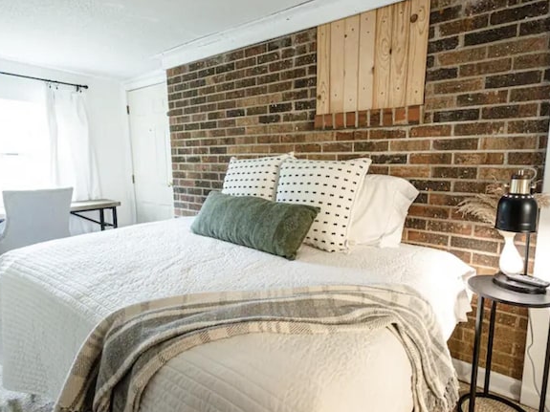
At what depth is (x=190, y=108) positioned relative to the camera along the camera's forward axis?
2.88m

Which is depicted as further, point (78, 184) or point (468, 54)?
point (78, 184)

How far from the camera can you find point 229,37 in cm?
247

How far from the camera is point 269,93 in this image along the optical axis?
7.70ft

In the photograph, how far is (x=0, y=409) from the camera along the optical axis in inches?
59.3

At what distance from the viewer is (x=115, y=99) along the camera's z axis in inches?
155

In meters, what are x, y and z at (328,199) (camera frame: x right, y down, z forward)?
(0.27, -0.03, 1.65)

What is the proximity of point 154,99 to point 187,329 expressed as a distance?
3.39 meters

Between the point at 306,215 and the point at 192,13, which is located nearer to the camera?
the point at 306,215

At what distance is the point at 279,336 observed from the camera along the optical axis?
0.80 metres

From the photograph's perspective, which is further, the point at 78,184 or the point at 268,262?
the point at 78,184

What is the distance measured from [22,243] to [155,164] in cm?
154

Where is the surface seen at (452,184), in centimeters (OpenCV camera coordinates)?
(92, -11, 171)

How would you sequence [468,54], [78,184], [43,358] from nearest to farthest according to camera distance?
[43,358], [468,54], [78,184]

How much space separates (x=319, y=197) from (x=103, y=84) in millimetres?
3409

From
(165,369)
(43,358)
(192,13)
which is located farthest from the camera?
(192,13)

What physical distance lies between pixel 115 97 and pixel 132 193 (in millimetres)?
1202

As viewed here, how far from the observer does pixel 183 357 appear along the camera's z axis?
0.73 m

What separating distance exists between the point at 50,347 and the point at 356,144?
5.91ft

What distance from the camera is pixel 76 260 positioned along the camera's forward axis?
4.52 ft

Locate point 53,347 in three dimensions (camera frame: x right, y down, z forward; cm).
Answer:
(-79, 50, 112)

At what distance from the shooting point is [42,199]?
2660 millimetres

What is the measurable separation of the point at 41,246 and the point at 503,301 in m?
2.08
